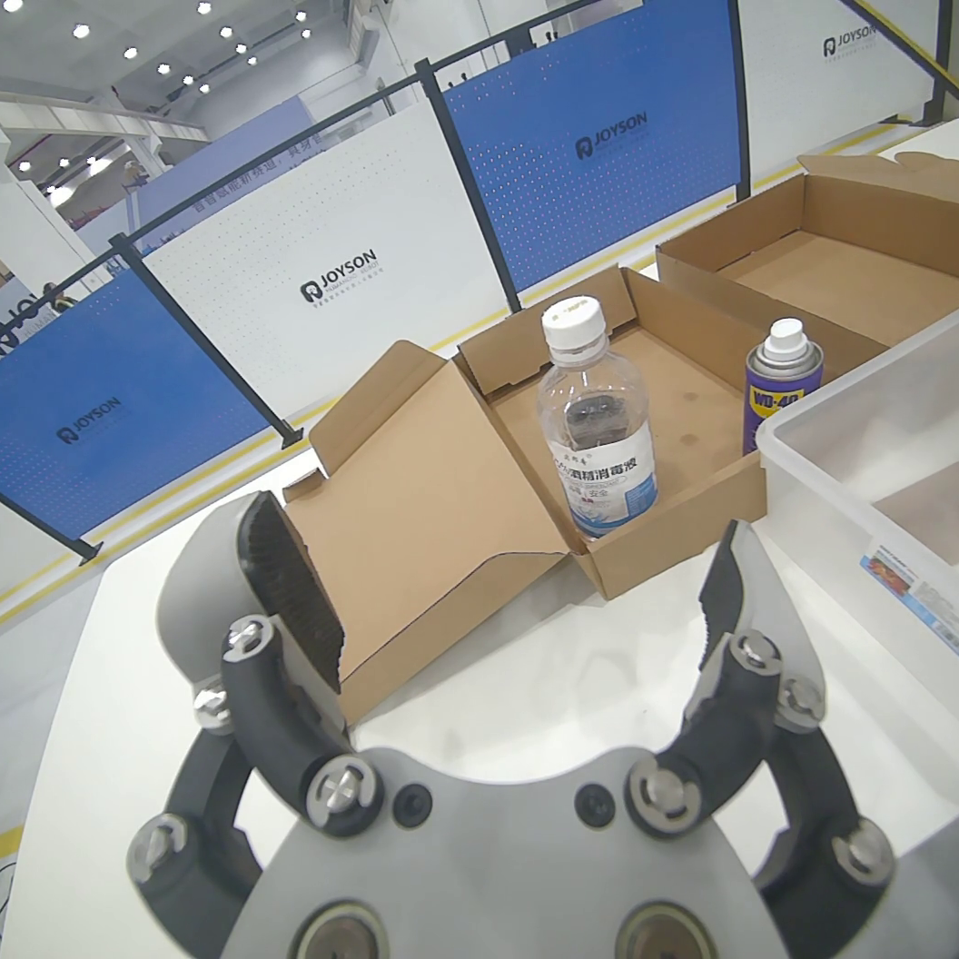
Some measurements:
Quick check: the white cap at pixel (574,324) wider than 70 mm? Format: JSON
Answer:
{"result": false}
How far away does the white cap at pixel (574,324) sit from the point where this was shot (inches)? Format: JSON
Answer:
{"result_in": 8.3}
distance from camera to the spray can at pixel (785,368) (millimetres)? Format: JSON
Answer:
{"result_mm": 259}
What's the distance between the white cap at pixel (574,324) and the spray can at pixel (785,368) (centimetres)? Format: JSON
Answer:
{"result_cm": 14.5}
